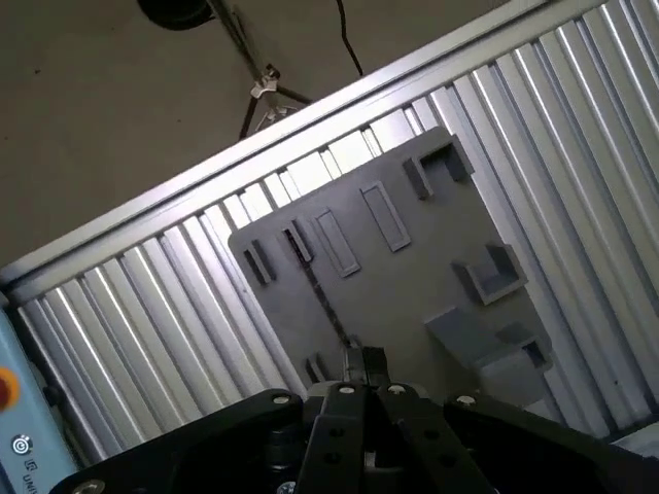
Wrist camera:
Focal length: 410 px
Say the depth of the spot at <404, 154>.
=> about 337 millimetres
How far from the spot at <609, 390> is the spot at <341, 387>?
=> about 350 millimetres
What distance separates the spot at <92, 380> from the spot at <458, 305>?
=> about 328 millimetres
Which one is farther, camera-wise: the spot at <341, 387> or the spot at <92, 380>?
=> the spot at <92, 380>
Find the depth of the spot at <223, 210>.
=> about 350 millimetres
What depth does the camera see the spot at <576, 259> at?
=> about 348 millimetres
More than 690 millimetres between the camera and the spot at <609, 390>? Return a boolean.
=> false
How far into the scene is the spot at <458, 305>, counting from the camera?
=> about 345 millimetres
